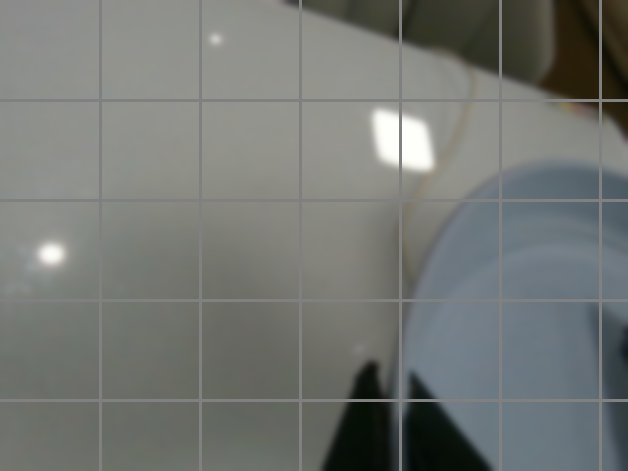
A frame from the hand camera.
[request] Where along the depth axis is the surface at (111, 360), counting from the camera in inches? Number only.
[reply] 13.6
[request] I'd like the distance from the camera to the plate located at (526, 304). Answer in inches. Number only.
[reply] 5.6
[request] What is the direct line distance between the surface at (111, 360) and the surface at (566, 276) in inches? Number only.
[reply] 11.9
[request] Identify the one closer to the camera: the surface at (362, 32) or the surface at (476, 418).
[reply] surface at (476, 418)
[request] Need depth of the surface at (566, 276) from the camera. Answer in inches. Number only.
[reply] 6.1
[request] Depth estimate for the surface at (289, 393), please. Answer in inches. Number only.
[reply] 15.1
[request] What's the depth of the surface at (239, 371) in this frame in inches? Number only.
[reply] 14.8
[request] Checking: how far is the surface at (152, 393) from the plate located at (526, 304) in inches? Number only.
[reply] 11.1
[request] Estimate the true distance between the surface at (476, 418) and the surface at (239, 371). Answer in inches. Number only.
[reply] 11.2
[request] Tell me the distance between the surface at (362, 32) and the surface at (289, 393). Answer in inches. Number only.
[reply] 20.3
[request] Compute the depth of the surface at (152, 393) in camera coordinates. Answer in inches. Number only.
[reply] 13.5
